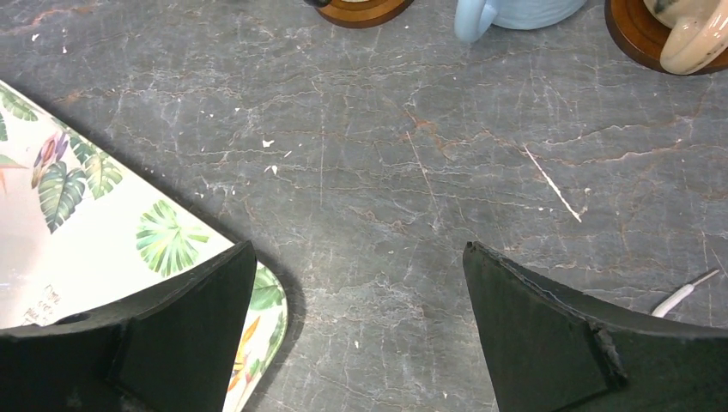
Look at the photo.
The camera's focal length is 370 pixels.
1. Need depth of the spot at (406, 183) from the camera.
The depth is 29.3 cm.
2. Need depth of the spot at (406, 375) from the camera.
The depth is 27.2 cm.
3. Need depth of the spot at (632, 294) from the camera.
The depth is 24.9 cm.
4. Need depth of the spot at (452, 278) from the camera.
The depth is 27.5 cm.
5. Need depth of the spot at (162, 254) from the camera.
The depth is 32.3 cm.
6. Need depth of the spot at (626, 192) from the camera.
The depth is 25.9 cm.
